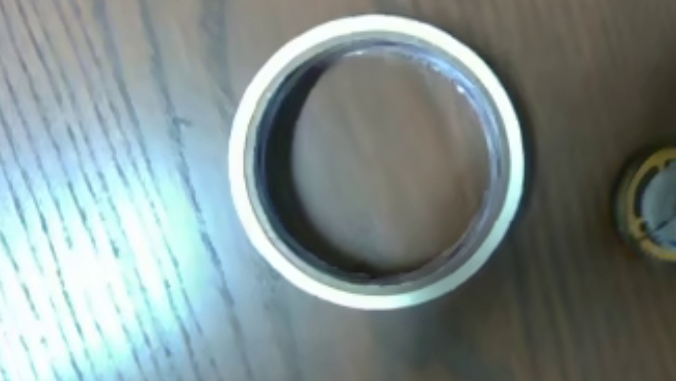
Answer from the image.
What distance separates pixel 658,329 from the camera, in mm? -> ~230mm
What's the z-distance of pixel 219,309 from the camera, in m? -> ~0.236m
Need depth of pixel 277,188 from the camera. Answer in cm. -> ~23.4cm
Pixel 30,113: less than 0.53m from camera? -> yes
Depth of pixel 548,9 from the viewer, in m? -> ~0.229m
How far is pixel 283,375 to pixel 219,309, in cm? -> ~3.1cm
